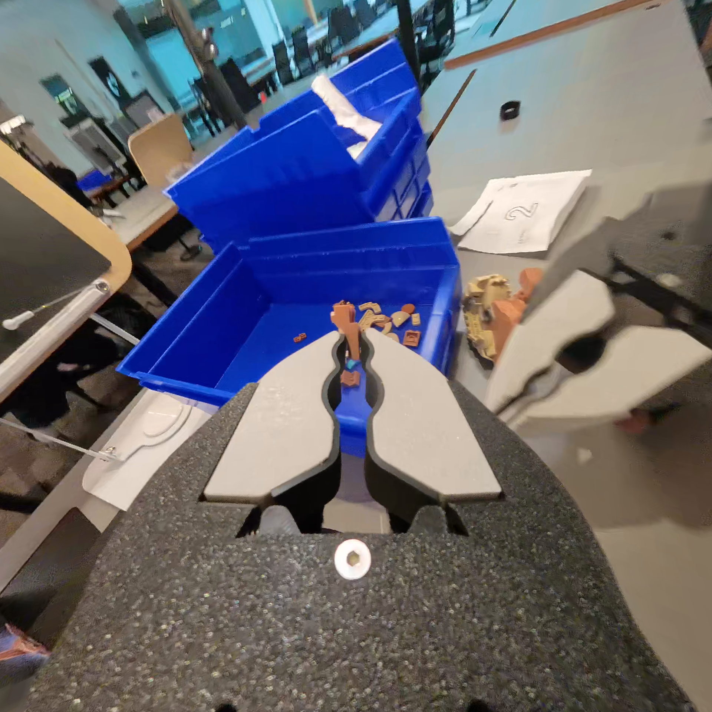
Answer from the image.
Q1. Is it the case that the spot at pixel [537, 373] lies farther from the camera than the white printed sheet at [539, 216]?
(a) Yes
(b) No
A1. b

Q2. Checking: how far is the white printed sheet at [539, 216] from the brown toy-brick plate at [348, 322]?
(a) 410 mm
(b) 203 mm
A2. a

Q3. Say whether the grey table at [616, 501] sits closer to the lens than the brown toy-brick plate at [348, 322] does.
(a) Yes
(b) No
A3. b

Q4. Less than 170 mm between the lens and the spot at pixel [5, 648]?
(a) No
(b) Yes
A4. a

Q5. Say the depth of the spot at pixel [443, 349].
(a) 437 mm
(b) 266 mm
(c) 718 mm
(d) 1178 mm
A5. b

